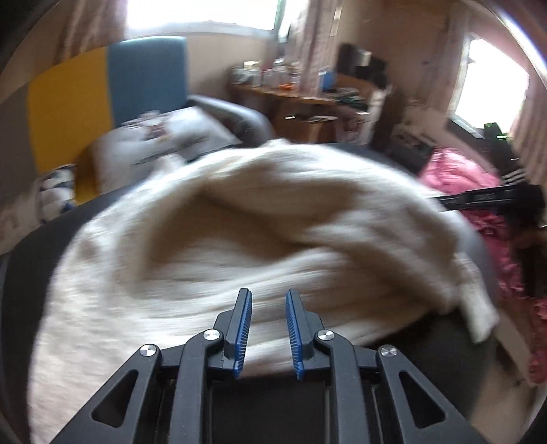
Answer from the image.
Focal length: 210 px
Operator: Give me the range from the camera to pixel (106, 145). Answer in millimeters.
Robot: 505 mm
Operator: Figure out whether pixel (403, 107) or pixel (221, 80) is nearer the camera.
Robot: pixel (221, 80)
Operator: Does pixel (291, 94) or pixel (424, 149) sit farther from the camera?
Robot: pixel (424, 149)
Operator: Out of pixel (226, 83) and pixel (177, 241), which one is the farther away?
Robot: pixel (226, 83)
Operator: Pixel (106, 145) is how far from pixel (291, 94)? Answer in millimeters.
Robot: 895 mm
